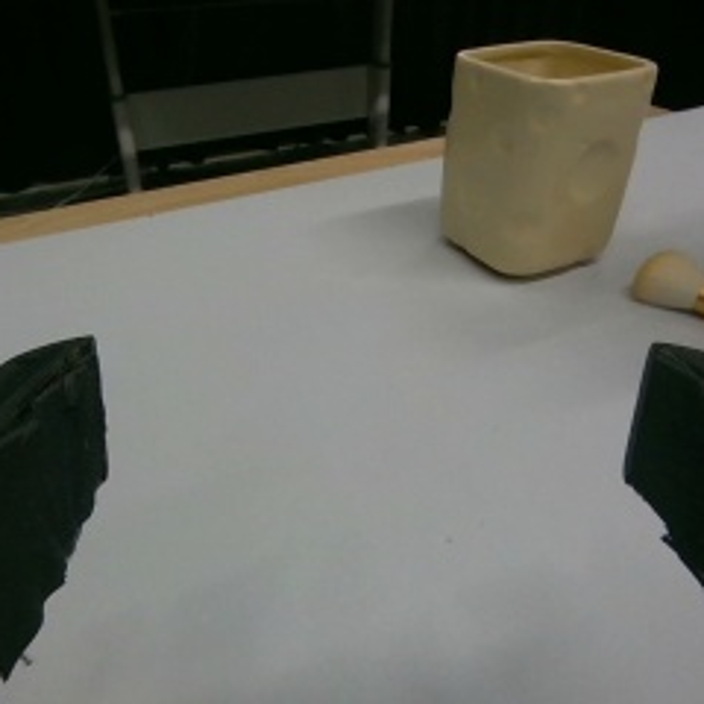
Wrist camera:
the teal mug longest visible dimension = can't see any teal mug
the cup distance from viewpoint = 32.0cm
